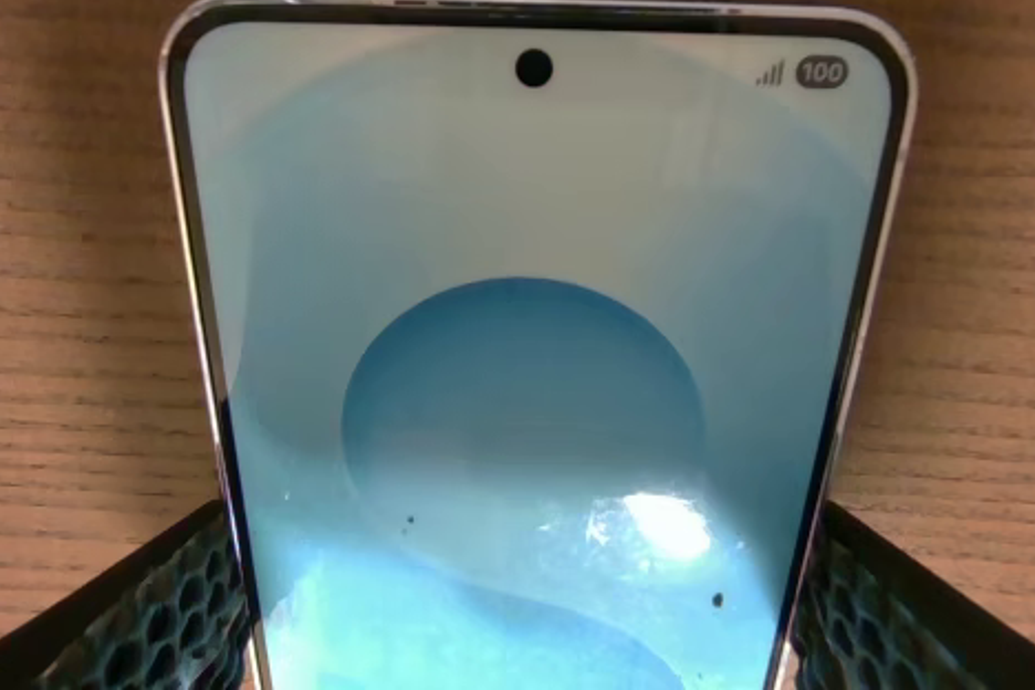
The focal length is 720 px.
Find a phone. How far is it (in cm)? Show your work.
Pixel: (534, 200)
Edge pixels: (200, 341), (861, 341)
Span in the image = 861 - 200 = 661 px
Physical span ≈ 7.1 cm
Depth = focal length · physical span / span in the image = 720 · 7.1 / 661 = 7.7 cm
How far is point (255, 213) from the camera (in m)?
0.072
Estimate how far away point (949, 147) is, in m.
0.075
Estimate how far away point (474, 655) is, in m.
0.092
